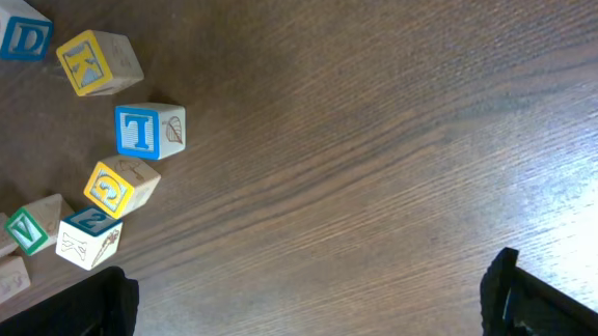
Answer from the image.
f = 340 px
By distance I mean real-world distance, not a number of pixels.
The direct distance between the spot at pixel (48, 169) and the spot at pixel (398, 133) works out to 268 mm.
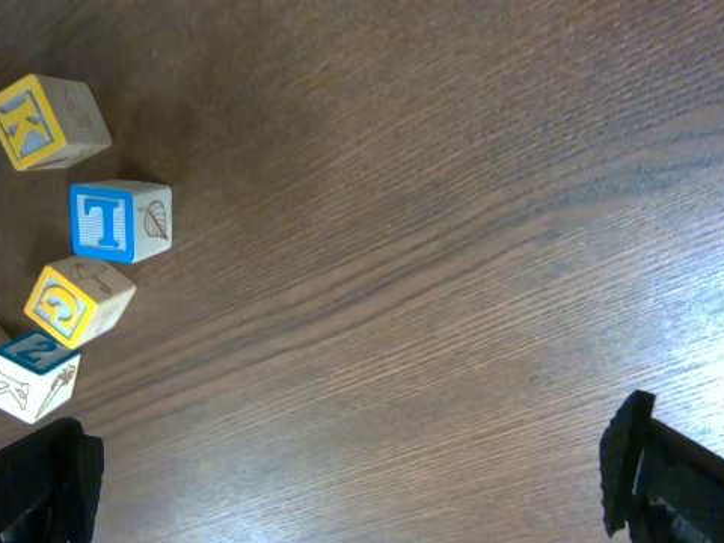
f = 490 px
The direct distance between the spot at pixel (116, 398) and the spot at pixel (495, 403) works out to 196 mm.
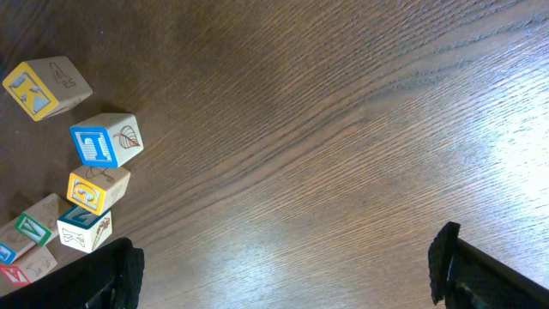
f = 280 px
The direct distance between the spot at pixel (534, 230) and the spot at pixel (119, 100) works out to 306 mm.
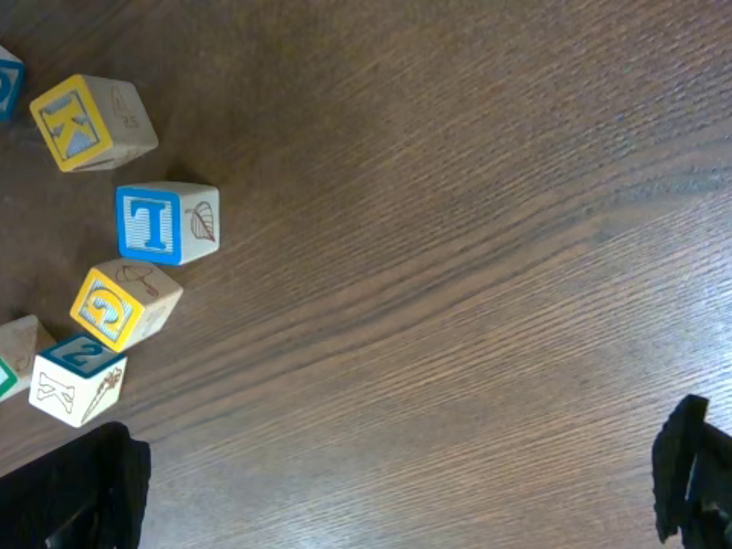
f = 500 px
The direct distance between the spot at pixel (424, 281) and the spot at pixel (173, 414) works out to 158 mm.
